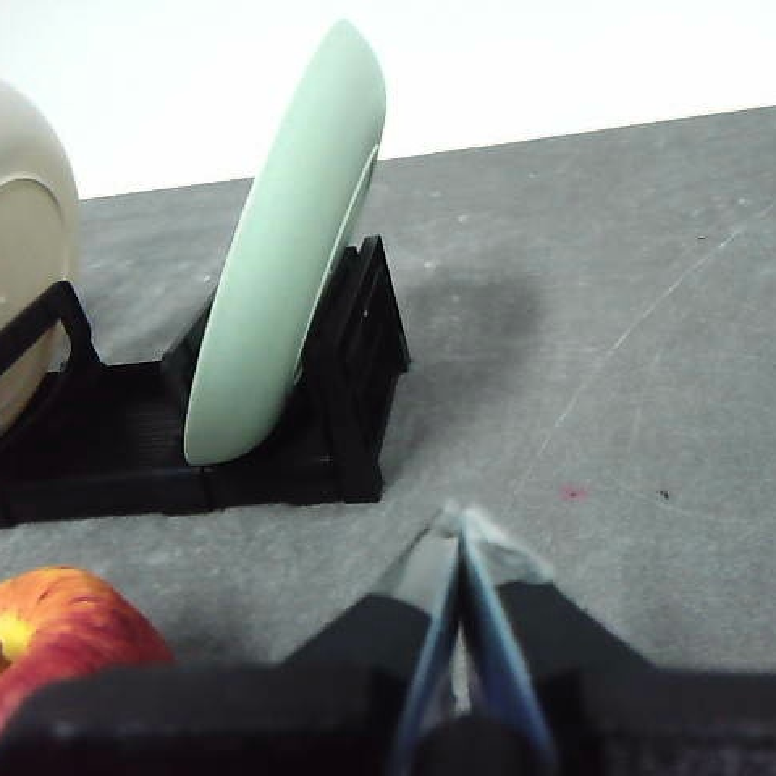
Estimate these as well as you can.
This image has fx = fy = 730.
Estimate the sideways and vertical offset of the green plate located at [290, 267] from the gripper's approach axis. 5.6cm to the left / 2.2cm up
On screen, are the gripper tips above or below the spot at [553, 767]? above
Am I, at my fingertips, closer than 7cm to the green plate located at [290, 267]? no
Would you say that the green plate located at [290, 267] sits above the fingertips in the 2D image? yes
